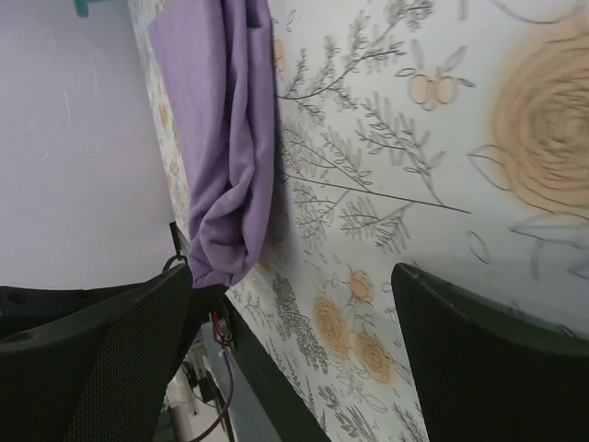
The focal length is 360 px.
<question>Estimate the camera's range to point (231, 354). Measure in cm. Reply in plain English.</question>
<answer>The depth of point (231, 354) is 57 cm.</answer>
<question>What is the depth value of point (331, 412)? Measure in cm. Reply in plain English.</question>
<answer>The camera is separated from point (331, 412) by 26 cm.</answer>
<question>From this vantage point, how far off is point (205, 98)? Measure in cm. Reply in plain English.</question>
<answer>In camera coordinates, point (205, 98) has a depth of 21 cm.</answer>
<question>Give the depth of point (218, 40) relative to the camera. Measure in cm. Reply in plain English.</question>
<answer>Relative to the camera, point (218, 40) sits at a depth of 19 cm.</answer>
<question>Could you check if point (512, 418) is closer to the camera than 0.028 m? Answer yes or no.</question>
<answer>No</answer>
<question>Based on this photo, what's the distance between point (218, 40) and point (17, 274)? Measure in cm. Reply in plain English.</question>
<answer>The direct distance between point (218, 40) and point (17, 274) works out to 73 cm.</answer>
